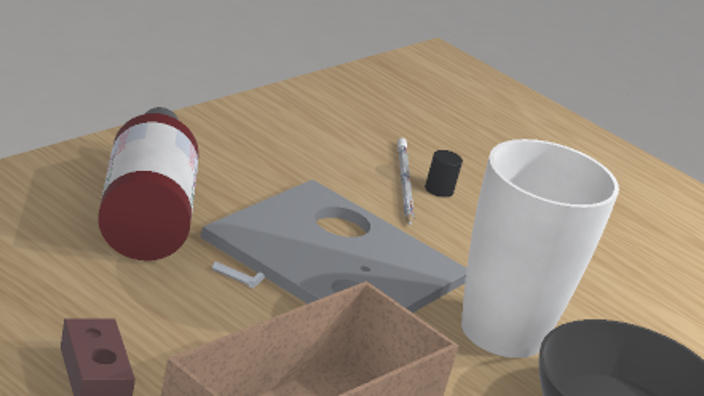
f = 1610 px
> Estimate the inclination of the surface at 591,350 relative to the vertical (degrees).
24
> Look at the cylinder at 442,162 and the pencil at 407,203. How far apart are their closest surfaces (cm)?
1.3
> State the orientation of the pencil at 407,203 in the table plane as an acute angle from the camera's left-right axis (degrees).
89
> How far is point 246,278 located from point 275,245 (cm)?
4.9
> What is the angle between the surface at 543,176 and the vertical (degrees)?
3
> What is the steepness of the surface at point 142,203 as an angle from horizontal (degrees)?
90
